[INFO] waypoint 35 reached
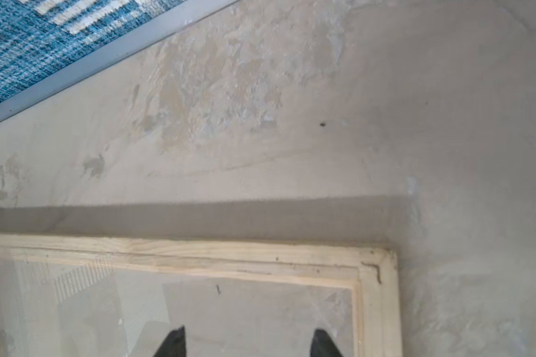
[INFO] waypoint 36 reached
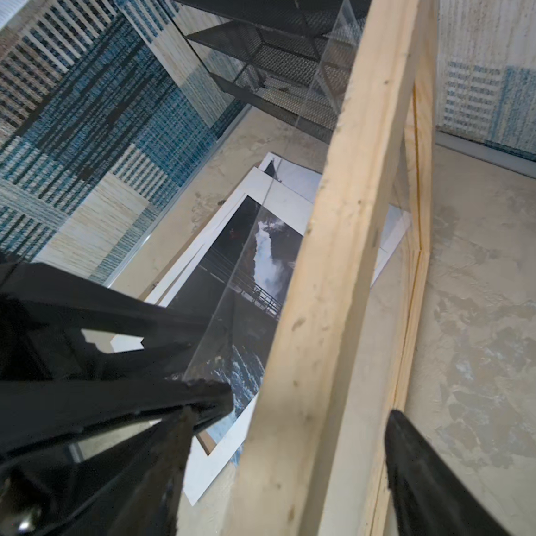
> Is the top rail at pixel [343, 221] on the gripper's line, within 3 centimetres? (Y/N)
N
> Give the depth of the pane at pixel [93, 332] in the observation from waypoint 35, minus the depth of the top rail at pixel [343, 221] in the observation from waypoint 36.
12.1 centimetres
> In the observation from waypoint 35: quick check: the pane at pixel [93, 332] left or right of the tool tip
left
